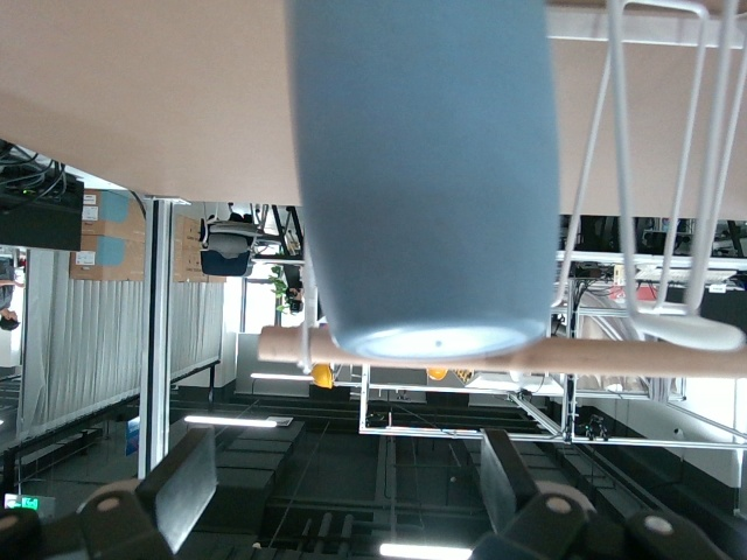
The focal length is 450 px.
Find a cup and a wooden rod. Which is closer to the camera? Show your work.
Cup: pixel (421, 176), depth ≈ 8.4 cm
Wooden rod: pixel (630, 354), depth ≈ 16.4 cm
Compare the depths: 8.4 < 16.4
Closer to the camera: cup
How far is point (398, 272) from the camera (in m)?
0.088
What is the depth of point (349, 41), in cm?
8.6
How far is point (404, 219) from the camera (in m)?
0.085
